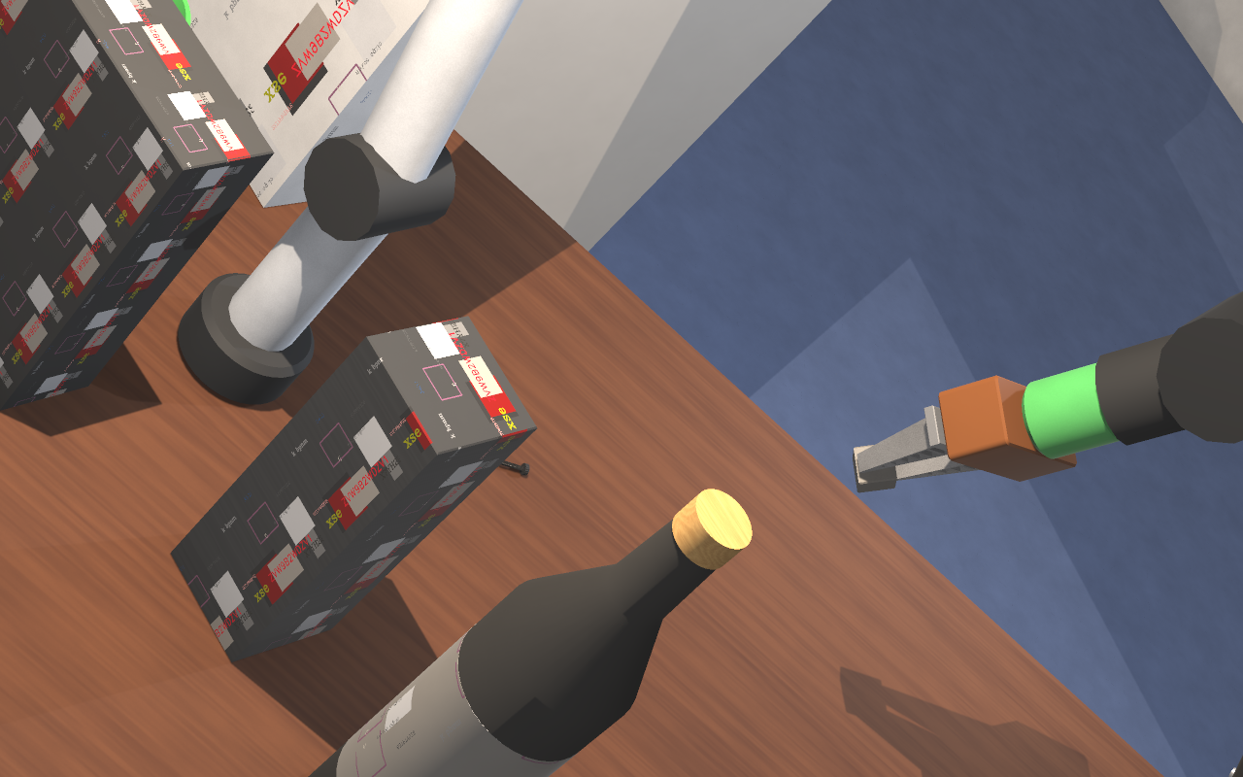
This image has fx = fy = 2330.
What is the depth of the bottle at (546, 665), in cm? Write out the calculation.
Physical size ~ 7.4 cm
Opposite edges: (494, 608), (604, 730)
Size in pixels = sqrt((604 - 494)**2 + (730 - 608)**2) = 164 px
Distance from the camera = focal length * physical size / size in pixels = 2330 * 7.4 / 164 = 105.1 cm
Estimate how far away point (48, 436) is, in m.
1.194
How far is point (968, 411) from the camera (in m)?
1.212
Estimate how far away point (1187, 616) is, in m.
3.159
